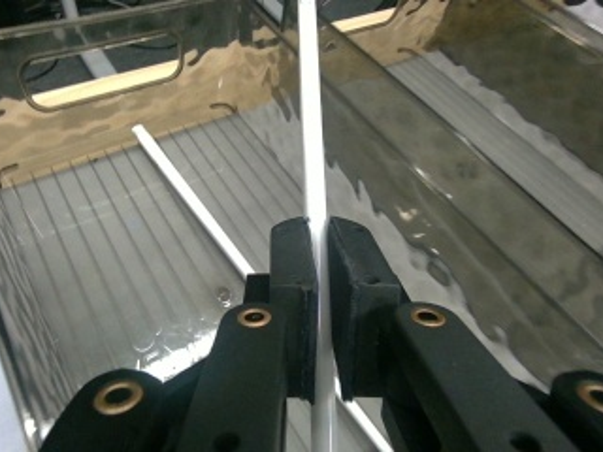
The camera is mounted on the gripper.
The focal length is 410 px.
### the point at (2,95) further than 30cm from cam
no

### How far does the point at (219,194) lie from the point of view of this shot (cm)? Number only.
23.3

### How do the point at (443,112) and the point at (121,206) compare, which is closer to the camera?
point at (121,206)

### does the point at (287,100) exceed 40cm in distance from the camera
no

